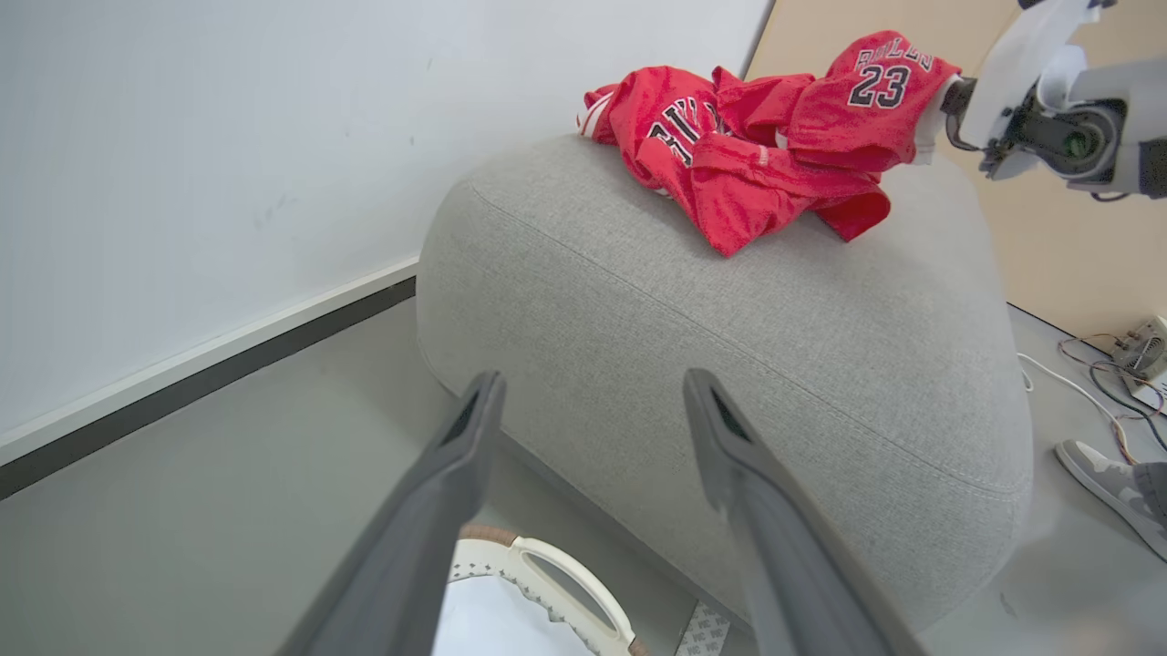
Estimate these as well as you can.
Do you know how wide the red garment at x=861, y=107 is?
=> Roughly 85 millimetres
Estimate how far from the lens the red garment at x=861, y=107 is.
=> Roughly 335 millimetres
